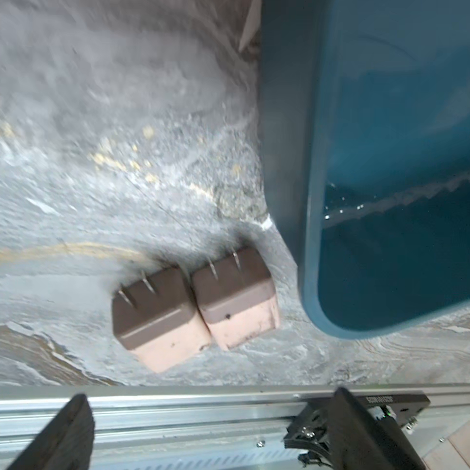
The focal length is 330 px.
Input: Estimate depth: the pinkish-tan cube plug located at (158, 328). Report lengths in centimetres.
Output: 16.6
Input: Please report the left/right offset of the pinkish-tan cube plug located at (158, 328) from the gripper. Report lengths in centimetres. Use signs: + is left.
Output: 2.7
